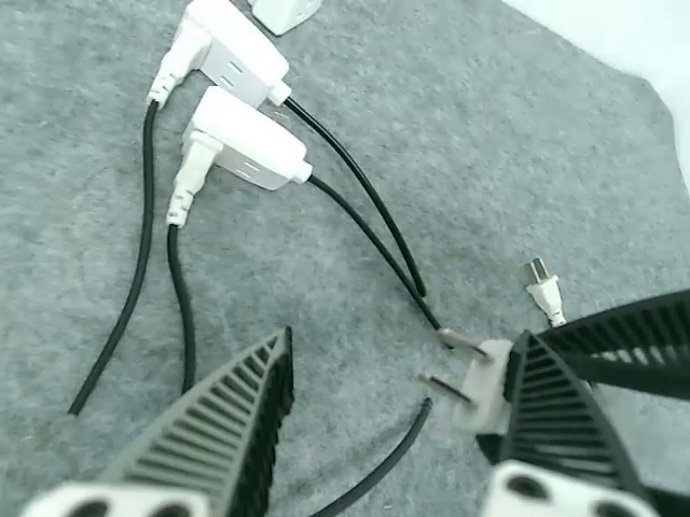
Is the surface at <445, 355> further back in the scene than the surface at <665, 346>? yes
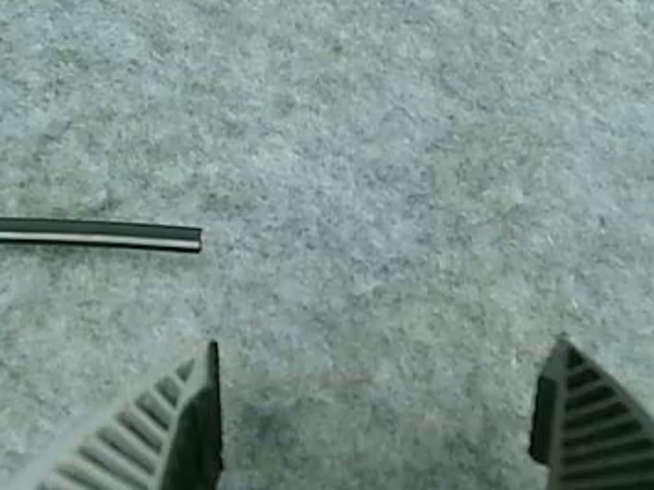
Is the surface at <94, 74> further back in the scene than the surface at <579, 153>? no
